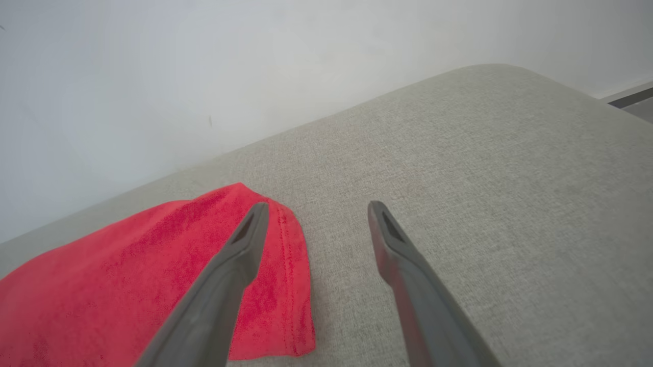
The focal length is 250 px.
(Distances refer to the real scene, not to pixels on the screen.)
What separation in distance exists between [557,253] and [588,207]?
0.152 ft

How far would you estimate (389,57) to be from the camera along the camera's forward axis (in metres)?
0.450

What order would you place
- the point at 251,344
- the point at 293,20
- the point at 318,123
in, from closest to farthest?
the point at 251,344 < the point at 318,123 < the point at 293,20

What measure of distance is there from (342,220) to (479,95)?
0.223m

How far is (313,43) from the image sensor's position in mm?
418

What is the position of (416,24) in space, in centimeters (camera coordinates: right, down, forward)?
(15.2, -30.6, 41.9)

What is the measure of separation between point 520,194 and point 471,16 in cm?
41.8

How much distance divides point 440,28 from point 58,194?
83.5 cm

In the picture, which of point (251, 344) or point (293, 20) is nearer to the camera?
point (251, 344)

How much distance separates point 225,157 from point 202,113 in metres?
0.166

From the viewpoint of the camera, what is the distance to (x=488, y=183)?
189 mm

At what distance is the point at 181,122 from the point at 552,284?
55.7 centimetres

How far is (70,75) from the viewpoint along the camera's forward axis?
1.259 ft

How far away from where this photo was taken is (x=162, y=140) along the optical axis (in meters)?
0.481

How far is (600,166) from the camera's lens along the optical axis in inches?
6.91

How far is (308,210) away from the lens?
0.716 feet

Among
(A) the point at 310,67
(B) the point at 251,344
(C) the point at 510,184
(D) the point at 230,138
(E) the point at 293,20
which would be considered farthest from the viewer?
(D) the point at 230,138

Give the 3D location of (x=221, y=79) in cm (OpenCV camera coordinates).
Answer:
(-18.6, -21.5, 43.2)

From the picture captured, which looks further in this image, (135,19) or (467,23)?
(467,23)

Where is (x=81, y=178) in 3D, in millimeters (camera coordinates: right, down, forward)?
(-513, -49, 498)

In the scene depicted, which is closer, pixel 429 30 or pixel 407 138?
pixel 407 138

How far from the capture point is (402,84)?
48.4 cm

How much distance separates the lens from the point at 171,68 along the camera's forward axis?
0.407 meters
